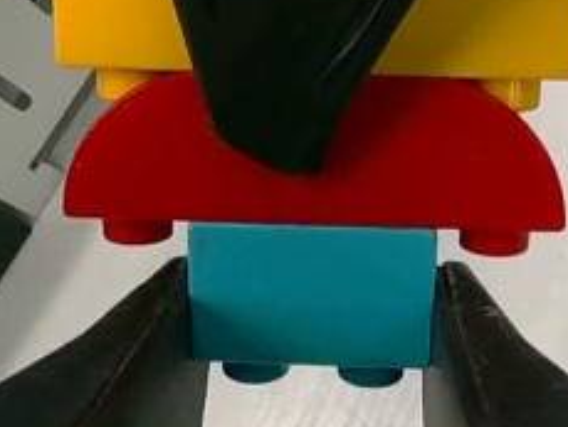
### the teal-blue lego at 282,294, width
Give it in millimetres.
18 mm.

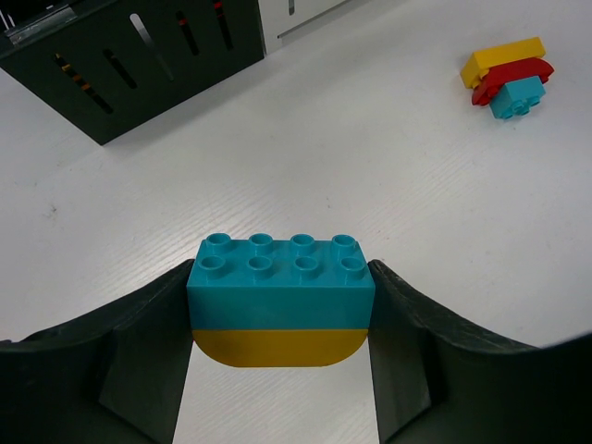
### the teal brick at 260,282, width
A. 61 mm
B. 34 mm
B

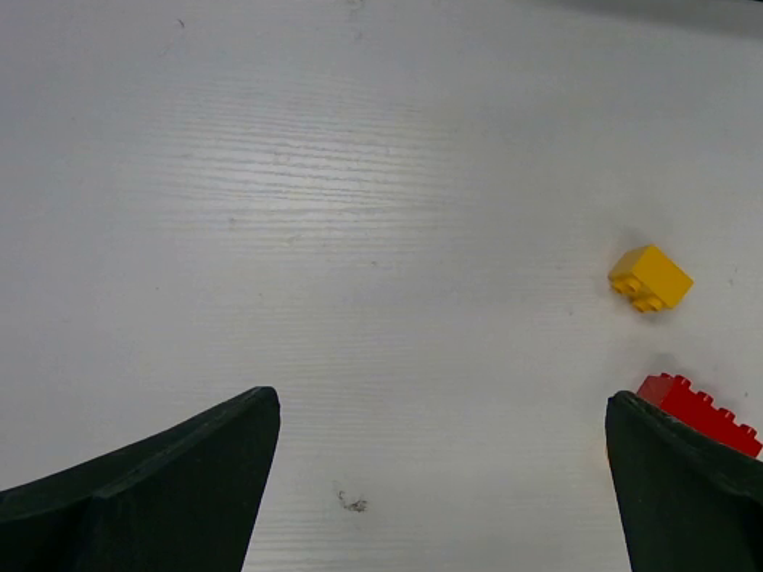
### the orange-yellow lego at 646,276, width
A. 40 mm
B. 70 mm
A

